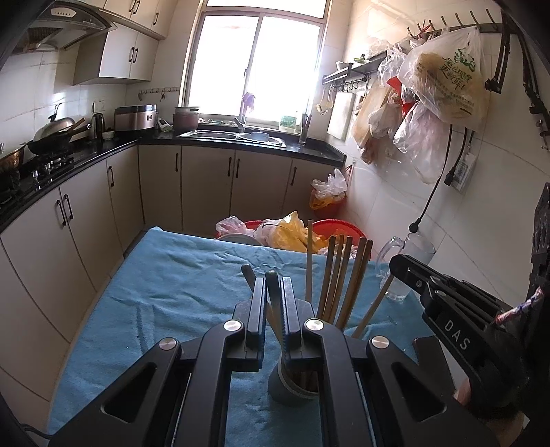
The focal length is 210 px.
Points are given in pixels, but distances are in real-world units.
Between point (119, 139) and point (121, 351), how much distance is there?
1.490 m

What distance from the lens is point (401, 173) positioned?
723 millimetres

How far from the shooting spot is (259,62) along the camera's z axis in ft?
4.745

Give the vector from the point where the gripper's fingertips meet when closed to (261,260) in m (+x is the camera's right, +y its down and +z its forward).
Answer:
(-0.028, 0.036, 0.352)

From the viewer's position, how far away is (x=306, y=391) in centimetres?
16.9

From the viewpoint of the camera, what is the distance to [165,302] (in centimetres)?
32.7

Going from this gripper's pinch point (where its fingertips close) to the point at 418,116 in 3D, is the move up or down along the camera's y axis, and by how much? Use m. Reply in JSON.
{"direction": "up", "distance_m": 0.376}

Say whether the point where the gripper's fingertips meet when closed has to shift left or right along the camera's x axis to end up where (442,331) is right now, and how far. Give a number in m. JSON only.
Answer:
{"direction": "right", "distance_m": 0.083}

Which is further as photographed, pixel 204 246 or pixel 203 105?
pixel 203 105

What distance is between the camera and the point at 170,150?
123.6 cm

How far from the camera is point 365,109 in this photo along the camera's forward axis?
0.900 meters

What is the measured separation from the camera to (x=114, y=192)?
3.411 ft

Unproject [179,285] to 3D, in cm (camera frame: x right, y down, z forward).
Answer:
(-18.2, 10.8, 36.9)

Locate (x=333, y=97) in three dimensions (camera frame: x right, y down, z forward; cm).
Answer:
(48.0, -106.1, 141.5)

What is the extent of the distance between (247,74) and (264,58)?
21.2cm

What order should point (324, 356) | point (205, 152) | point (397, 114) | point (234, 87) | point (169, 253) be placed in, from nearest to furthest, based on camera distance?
point (324, 356) < point (169, 253) < point (397, 114) < point (205, 152) < point (234, 87)

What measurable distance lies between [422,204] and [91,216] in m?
1.526

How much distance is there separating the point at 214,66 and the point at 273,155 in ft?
3.795

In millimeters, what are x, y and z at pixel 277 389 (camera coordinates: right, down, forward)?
(5, 198, 207)

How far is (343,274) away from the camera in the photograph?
21.9cm

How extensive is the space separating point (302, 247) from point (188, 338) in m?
0.580

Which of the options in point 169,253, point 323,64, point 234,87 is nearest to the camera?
point 169,253

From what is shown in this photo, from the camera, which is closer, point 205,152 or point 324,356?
point 324,356

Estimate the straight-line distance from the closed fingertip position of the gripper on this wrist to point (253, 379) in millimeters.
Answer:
220

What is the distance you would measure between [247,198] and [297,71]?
49.63 inches

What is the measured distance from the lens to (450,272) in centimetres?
43.9

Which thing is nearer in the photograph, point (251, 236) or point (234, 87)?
point (251, 236)
